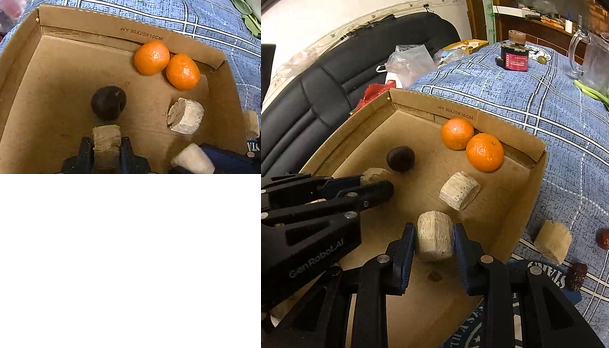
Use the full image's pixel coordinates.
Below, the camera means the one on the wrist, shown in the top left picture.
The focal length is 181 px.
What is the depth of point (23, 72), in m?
0.147
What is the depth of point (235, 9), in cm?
29.8
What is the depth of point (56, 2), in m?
0.185
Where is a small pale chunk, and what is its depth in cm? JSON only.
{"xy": [106, 146], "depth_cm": 10.6}
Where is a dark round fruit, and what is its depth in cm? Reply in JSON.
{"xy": [108, 102], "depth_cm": 12.8}
